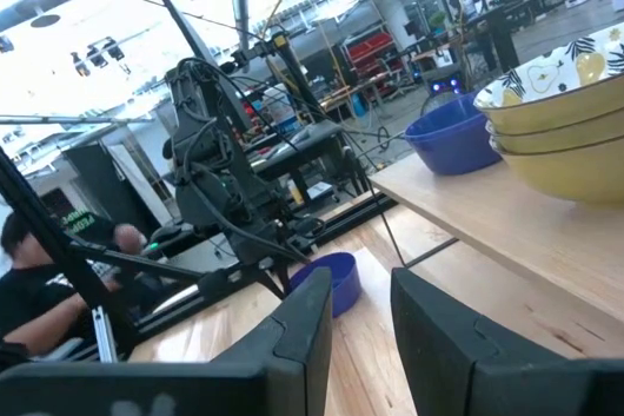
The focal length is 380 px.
Is the separation between the glossy blue mini bowl at [446, 136] and the tool tip below 66 cm? Write 1 for yes and 0 for no.
1
